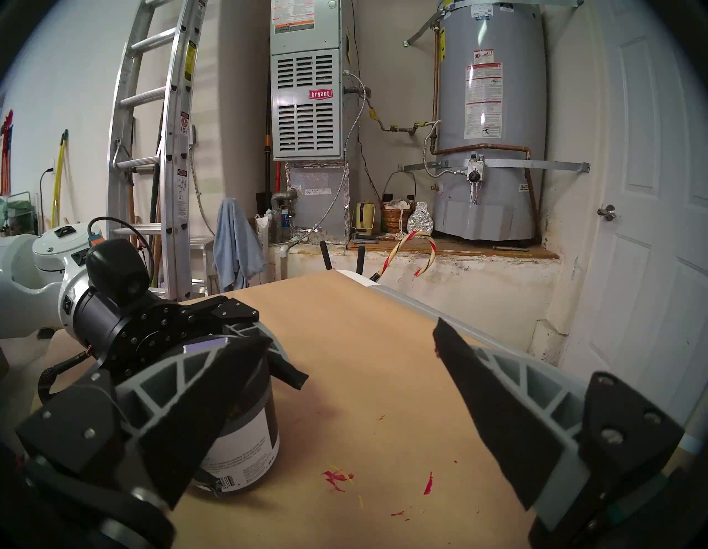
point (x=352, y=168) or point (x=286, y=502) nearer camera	point (x=286, y=502)
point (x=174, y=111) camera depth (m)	1.00
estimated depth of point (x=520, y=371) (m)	0.07
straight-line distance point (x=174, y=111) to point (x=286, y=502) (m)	1.36
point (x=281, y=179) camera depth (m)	1.70
